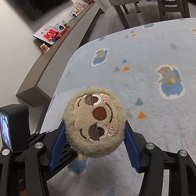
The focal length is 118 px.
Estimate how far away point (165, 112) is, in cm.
17.6
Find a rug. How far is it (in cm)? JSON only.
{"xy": [179, 99], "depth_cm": 17.1}
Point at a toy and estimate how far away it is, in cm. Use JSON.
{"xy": [94, 122], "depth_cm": 10.4}
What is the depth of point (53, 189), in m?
0.182
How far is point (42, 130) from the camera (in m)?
0.306
